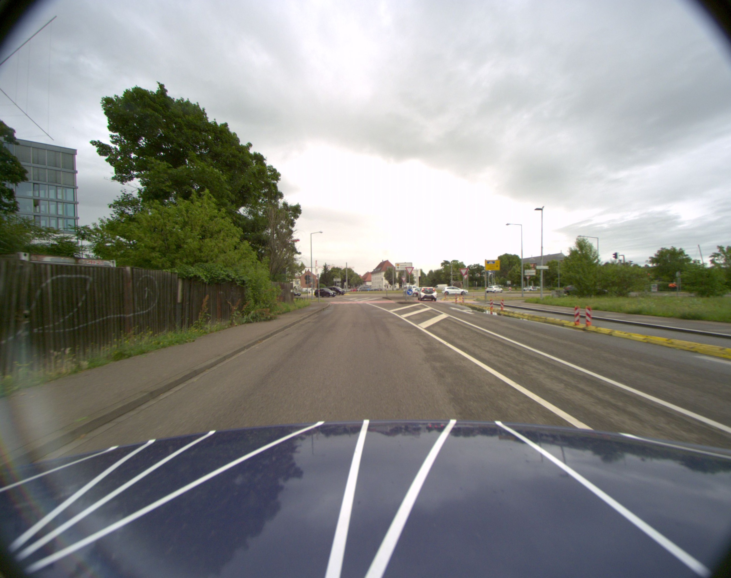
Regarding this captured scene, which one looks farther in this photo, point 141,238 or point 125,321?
point 141,238

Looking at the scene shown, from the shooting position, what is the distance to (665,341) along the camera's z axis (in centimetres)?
741

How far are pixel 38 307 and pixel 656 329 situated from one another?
54.7ft

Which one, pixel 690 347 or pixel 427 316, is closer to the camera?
pixel 690 347

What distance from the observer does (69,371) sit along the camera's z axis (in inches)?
188

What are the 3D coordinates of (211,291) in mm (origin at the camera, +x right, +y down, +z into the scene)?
(-5882, 4, 9706)

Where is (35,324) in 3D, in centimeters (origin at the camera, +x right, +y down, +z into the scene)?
(-567, 55, 438)

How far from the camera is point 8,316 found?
13.1ft

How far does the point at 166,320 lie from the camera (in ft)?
24.3

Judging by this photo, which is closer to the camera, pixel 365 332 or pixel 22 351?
pixel 22 351

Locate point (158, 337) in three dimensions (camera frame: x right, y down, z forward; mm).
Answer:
(-5765, 1244, 7084)

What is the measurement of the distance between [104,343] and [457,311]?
1561cm

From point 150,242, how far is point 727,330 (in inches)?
873

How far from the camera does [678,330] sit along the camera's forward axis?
28.6ft

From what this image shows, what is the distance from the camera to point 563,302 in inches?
718

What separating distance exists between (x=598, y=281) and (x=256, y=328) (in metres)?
30.1

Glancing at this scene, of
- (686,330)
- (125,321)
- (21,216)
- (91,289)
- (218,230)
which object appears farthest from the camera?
(21,216)

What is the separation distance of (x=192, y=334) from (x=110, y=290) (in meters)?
2.20

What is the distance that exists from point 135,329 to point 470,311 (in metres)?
15.9

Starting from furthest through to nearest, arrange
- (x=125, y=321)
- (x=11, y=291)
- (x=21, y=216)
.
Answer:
(x=21, y=216), (x=125, y=321), (x=11, y=291)

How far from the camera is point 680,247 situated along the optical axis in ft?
222

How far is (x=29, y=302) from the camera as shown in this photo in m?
4.30

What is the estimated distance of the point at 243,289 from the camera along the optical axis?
11.8m
